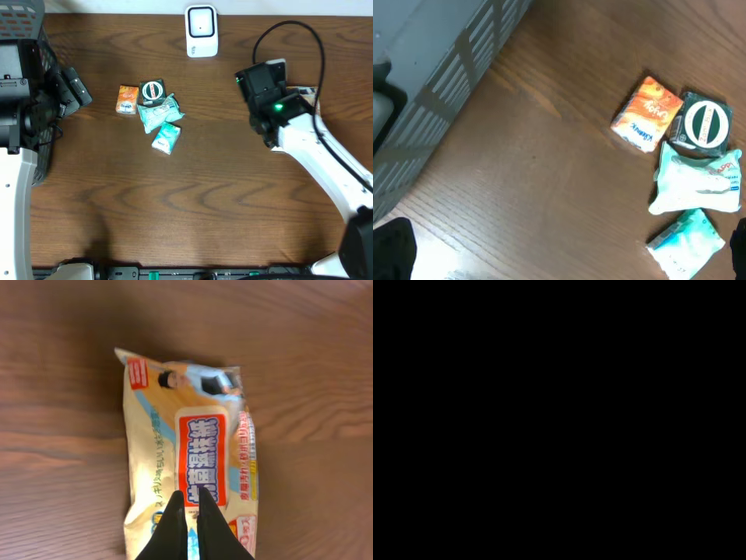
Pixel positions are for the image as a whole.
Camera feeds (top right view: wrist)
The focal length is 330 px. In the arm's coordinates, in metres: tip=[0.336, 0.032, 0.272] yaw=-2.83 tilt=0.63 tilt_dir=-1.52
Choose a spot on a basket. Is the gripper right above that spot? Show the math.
Basket: at (396, 61)
Spot straight below the gripper: (521, 188)
Gap right in the picture ≈ -0.054 m
Gap up in the picture ≈ 0.053 m
Picture right, in the arm's axes = (cos(yaw), sin(yaw)) = (cos(-2.83), sin(-2.83)) = (-0.952, -0.307)
Picture up, in the arm's axes = (-sin(yaw), cos(yaw)) = (0.307, -0.952)
Move = gap right × picture right + gap up × picture up = -0.054 × (-0.952, -0.307) + 0.053 × (0.307, -0.952) = (0.068, -0.034) m
New position = tip + move = (0.336, 0.032) + (0.068, -0.034) = (0.404, -0.002) m
Distance to move = √(0.068² + (-0.034)²) = 0.076 m
Lined up (within 0.02 m)? 0.076 ≥ 0.02, so no
